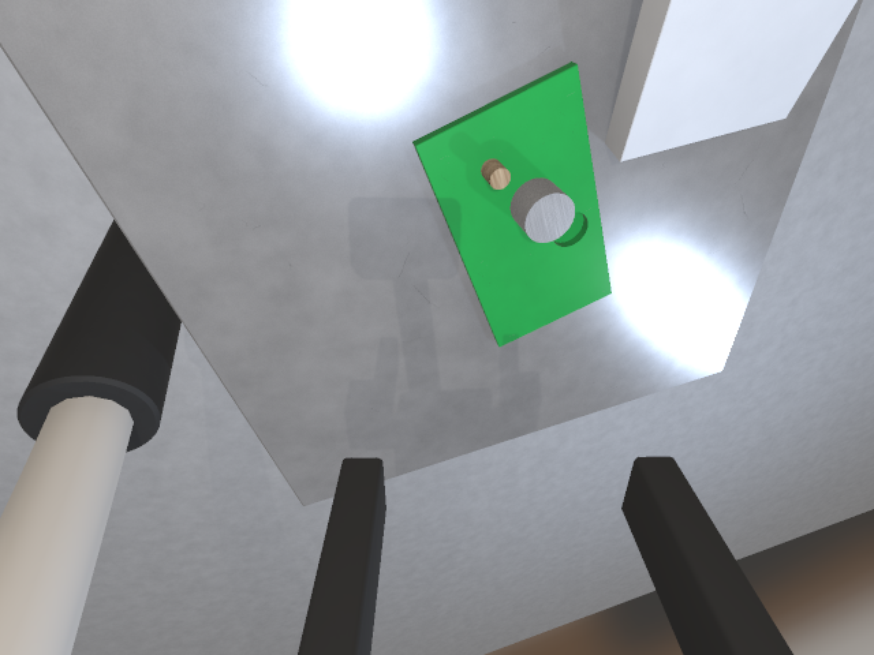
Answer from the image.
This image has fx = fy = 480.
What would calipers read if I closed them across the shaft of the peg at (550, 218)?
Around 38 millimeters
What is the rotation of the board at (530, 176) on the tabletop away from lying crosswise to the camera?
Around 69°
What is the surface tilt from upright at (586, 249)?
Around 90°
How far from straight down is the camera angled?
Around 42°
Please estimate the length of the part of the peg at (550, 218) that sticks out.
Around 27 millimeters
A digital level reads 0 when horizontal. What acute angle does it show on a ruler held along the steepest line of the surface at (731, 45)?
Around 16°
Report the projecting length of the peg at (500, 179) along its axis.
Around 18 millimeters
